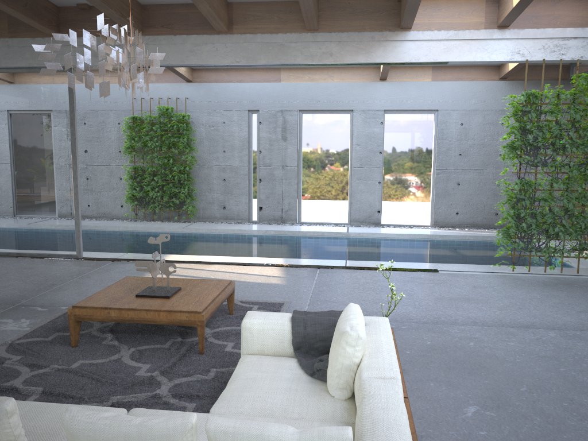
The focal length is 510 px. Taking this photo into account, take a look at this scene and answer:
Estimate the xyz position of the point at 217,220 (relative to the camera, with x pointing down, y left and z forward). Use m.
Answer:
(-0.01, 1.71, 11.47)

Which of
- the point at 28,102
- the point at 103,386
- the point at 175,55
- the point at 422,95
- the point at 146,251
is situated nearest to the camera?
the point at 103,386

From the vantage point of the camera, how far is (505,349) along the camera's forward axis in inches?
163

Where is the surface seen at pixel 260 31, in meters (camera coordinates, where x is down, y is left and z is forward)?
(-2.46, 0.43, 6.63)

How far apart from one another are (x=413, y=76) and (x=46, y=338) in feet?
29.0

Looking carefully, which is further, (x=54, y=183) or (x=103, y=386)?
(x=54, y=183)

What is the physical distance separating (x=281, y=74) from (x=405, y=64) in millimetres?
4815

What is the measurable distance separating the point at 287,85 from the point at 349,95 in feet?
4.40

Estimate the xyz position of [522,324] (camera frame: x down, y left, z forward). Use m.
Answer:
(0.97, -2.13, 4.76)

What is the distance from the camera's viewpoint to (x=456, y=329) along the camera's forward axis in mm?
4601

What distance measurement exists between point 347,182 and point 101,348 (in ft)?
25.4

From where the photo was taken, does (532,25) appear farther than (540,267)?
No

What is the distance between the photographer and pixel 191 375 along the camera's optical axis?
3575 millimetres

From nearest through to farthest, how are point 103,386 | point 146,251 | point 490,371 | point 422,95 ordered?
point 103,386 → point 490,371 → point 146,251 → point 422,95

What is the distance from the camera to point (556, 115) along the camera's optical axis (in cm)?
623

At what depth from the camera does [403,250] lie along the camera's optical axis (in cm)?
869

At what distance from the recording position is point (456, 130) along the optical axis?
10613 millimetres

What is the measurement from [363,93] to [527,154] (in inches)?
193

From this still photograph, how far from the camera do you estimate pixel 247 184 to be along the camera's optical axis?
11277 millimetres

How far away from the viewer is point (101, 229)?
10.8m

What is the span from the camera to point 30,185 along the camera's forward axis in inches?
294

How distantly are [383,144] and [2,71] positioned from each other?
7073mm
